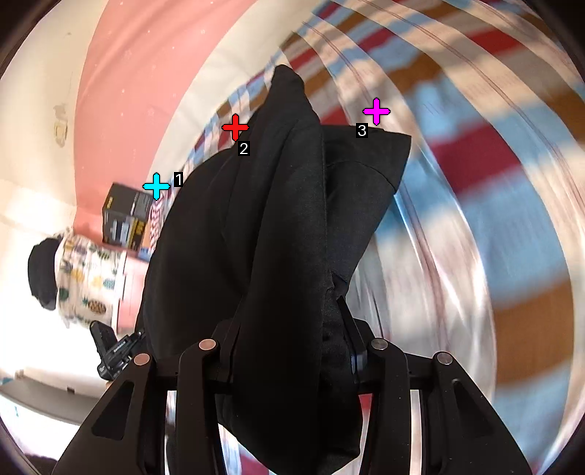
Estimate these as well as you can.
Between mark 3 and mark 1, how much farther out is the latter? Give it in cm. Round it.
73 centimetres more distance.
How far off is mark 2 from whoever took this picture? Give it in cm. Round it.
The camera is 51 centimetres from mark 2.
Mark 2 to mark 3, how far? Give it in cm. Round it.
I'd say 41 centimetres.
